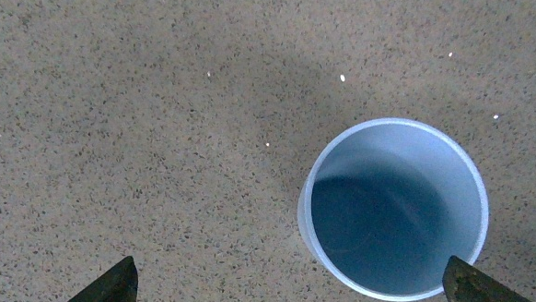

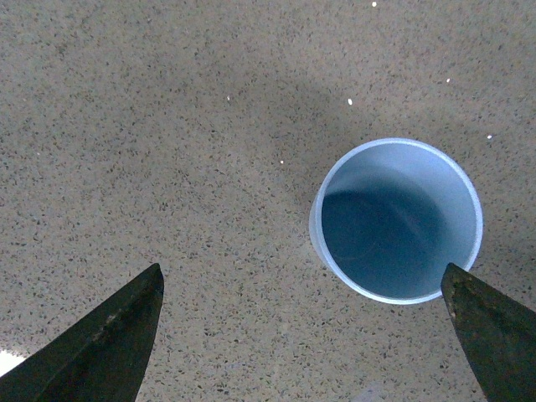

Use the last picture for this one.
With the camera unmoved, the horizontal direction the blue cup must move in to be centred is left.
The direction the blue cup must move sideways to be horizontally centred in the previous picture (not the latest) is left.
